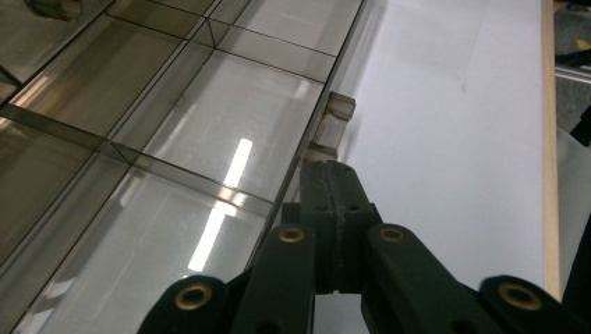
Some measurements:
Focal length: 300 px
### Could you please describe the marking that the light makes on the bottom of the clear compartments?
Bright, elongated white streaks of reflected light

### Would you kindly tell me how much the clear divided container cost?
I'm sorry, but the photo doesn't show how much the container cost.

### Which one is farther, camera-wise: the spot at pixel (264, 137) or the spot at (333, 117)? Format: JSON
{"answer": "spot at pixel (264, 137)"}

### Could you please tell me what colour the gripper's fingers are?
The gripper's fingers are black.

